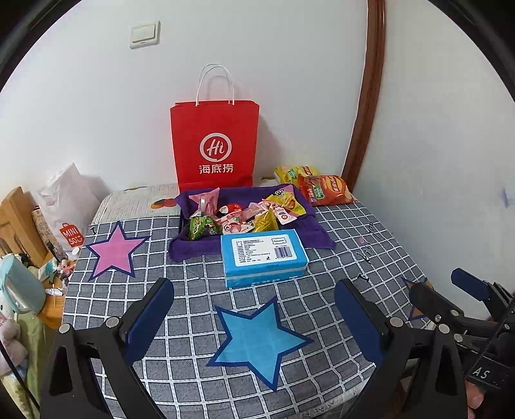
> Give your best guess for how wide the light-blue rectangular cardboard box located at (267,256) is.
9.8cm.
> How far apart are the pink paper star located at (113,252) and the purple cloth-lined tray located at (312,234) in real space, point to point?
47.5cm.
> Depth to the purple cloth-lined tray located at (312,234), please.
44.5cm.
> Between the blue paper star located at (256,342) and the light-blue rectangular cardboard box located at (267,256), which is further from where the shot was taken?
The light-blue rectangular cardboard box.
